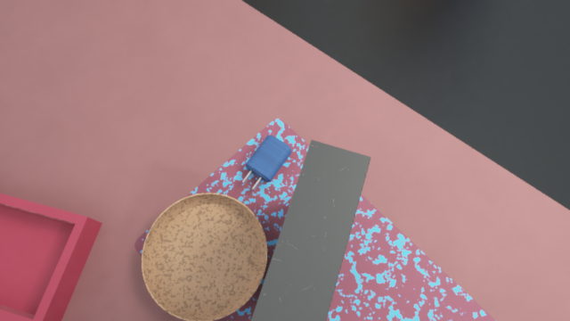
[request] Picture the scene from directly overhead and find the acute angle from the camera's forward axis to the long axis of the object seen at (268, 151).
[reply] 39 degrees
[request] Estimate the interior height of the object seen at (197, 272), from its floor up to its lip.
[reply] 1.6 cm
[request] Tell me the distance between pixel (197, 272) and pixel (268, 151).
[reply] 13.9 cm
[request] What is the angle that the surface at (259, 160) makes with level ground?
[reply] 1 degree
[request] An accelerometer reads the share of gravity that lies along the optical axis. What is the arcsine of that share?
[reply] 70 degrees
